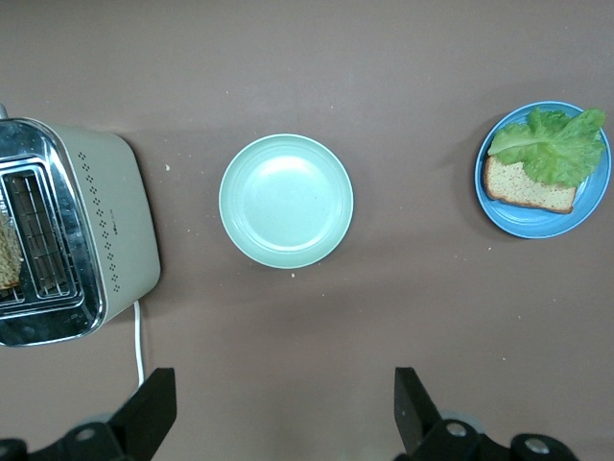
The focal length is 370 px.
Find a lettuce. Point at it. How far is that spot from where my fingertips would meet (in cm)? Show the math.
Where the fingertips would meet: pixel (286, 375), depth ≈ 16.4 cm
Lettuce: pixel (559, 148), depth ≈ 51.8 cm
Forward = object depth - fingertip depth = 51.8 - 16.4 = 35.4 cm
Right of the fingertips ≈ 36.2 cm
Down from the fingertips ≈ -18.3 cm
Total distance = √(forward² + right² + down²) = √(35.4² + 36.2² + (-18.3)²) = 53.8 cm
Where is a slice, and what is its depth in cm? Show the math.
Position in the image: (508, 184)
Edge pixels: (483, 175), (574, 197)
Span in the image = √((574 - 483)² + (197 - 175)²) = 94 px
True span ≈ 14.2 cm
Depth = focal length · true span / span in the image = 370 · 14.2 / 94 = 55.9 cm
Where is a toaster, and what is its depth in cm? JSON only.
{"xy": [73, 199], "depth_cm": 39.3}
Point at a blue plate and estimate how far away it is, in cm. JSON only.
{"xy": [530, 223], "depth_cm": 56.3}
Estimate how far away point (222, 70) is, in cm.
53.7
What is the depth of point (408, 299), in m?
0.596
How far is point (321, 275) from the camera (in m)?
0.590
